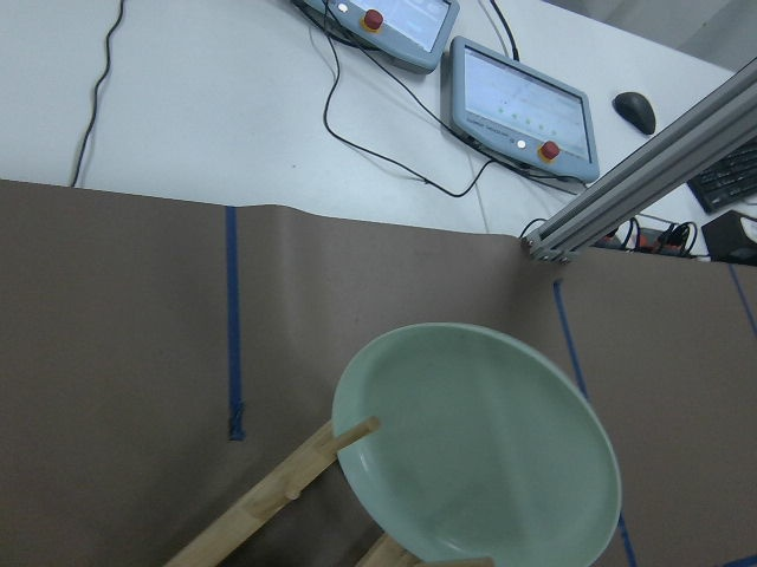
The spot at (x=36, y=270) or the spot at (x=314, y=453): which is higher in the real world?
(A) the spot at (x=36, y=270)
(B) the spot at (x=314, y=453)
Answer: B
